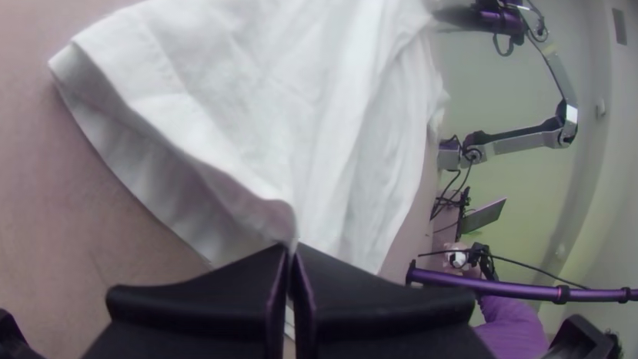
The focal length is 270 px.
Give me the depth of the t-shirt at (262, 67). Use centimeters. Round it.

I'd estimate 13 cm.

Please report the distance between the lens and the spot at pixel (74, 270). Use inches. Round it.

Around 2 in.

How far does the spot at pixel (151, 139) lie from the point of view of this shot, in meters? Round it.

Maybe 0.08 m.

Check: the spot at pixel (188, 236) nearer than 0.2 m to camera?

yes

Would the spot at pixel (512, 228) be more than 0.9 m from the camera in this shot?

yes

